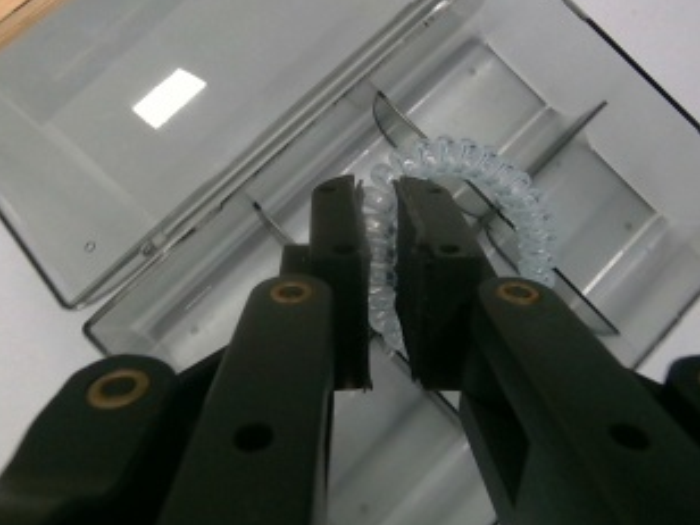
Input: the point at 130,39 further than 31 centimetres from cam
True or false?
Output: False
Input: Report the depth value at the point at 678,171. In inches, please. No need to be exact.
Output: About 8 inches
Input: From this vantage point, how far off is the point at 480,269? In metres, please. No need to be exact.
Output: About 0.09 metres
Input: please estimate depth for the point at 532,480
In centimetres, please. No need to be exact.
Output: About 6 centimetres
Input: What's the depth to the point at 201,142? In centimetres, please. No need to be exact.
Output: About 19 centimetres
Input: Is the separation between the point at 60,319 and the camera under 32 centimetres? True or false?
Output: True
